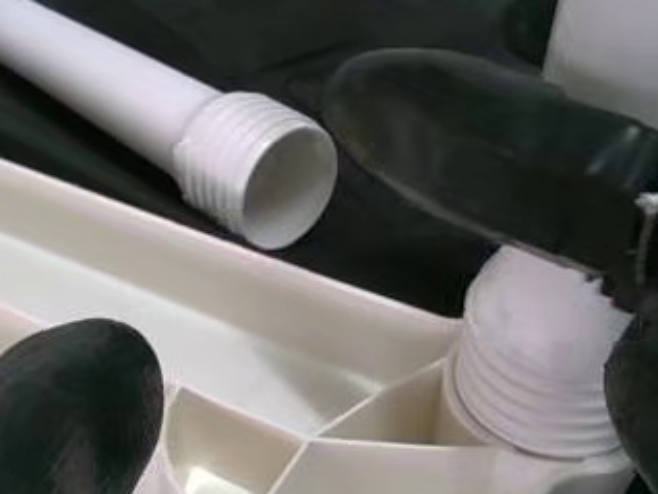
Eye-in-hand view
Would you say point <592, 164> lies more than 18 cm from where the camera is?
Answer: no
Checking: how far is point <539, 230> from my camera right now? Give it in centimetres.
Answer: 12.9 cm
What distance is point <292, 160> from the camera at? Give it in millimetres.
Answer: 278 mm
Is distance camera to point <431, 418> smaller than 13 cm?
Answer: no
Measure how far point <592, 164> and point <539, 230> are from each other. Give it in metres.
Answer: 0.014 m
